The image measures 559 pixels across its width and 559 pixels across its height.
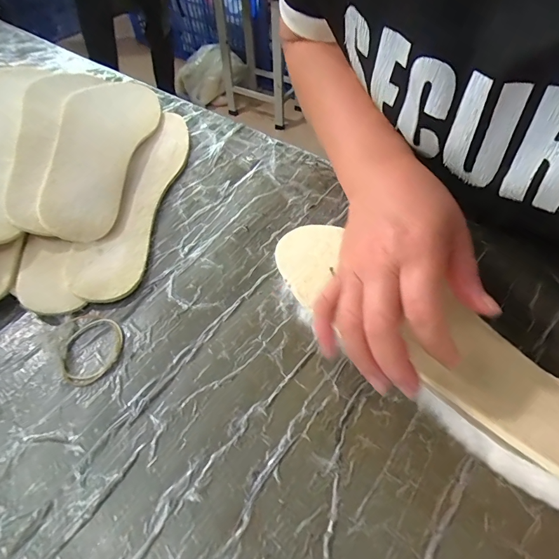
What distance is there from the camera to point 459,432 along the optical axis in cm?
24.6

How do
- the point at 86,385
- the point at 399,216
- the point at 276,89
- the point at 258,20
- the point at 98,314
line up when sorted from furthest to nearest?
the point at 258,20
the point at 276,89
the point at 98,314
the point at 86,385
the point at 399,216

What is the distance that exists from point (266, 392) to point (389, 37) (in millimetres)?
252

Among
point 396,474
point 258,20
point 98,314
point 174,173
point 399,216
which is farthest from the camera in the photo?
point 258,20

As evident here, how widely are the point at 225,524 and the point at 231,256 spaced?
209 mm

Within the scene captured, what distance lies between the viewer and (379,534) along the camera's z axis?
0.226 metres

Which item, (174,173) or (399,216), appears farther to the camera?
(174,173)

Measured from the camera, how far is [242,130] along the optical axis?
0.457 m

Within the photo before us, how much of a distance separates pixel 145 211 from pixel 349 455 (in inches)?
11.32

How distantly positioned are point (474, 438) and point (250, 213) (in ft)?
0.873

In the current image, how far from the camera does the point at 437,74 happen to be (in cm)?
21.7

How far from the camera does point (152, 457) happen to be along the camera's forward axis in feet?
0.835

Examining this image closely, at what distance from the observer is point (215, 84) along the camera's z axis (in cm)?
186.4

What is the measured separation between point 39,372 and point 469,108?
0.348 m

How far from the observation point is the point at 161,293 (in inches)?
12.99

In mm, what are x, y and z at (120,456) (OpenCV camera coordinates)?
(-108, 120, 255)

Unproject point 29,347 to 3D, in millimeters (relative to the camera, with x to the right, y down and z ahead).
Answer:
(-199, 54, 299)

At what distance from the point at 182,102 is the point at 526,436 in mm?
503

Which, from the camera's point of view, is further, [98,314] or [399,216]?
[98,314]

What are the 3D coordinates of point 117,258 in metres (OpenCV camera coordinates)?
(-0.147, -0.019, 0.339)

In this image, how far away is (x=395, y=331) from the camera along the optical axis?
0.207 m

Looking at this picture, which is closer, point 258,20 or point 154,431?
point 154,431

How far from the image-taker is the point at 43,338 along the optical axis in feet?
0.987
